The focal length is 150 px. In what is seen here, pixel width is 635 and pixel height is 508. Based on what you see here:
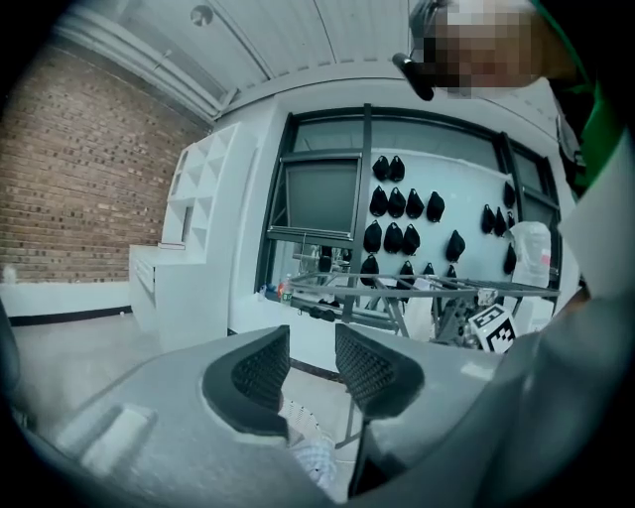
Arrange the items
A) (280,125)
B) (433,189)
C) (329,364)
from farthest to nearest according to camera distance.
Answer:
(280,125) > (433,189) > (329,364)

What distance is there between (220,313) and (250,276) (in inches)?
17.42

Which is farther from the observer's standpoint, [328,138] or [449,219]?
[328,138]

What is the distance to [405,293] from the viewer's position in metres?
0.39

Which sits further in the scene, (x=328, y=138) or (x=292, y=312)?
(x=328, y=138)

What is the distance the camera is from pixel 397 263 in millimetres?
1184

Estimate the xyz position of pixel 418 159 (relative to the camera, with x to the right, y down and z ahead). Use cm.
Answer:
(100.6, -87.8, 113.7)

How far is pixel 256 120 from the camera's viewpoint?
1322 mm

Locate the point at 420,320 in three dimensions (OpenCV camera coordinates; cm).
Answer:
(44.1, 29.3, 51.0)

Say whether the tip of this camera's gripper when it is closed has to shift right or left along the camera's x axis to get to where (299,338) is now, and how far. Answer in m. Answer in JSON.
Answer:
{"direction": "left", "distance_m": 0.115}

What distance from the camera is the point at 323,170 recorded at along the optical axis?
1.47 m

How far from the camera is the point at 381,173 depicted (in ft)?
3.88

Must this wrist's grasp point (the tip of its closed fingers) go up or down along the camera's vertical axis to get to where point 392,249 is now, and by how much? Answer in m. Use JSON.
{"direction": "up", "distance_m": 0.061}

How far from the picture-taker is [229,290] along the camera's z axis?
1224 mm

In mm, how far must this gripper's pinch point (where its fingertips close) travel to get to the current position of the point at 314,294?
1541

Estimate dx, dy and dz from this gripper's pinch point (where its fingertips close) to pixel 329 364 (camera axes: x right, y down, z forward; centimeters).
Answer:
(11.3, 79.0, 83.5)

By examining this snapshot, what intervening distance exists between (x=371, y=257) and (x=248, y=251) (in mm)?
1103

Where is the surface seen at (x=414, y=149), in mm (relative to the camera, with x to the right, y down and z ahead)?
(1047, -1053, 1210)

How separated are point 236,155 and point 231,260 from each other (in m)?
0.87

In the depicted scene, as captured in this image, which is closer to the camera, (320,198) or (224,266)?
(224,266)

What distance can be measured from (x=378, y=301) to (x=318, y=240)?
0.78 m

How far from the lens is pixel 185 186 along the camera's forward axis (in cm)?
115.8

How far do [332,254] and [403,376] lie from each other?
138.0cm

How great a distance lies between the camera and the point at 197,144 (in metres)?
1.16

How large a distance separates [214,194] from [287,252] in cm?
95.4

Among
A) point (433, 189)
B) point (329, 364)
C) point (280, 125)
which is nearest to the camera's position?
point (329, 364)

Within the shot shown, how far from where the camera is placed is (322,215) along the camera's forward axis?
156.7 cm
